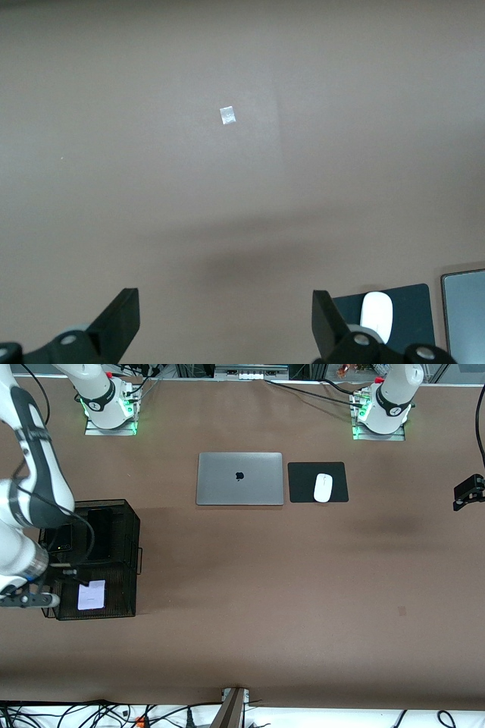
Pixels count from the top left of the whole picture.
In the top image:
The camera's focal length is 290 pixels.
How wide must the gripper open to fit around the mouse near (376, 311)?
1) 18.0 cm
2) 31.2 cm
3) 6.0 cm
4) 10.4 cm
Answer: 3) 6.0 cm
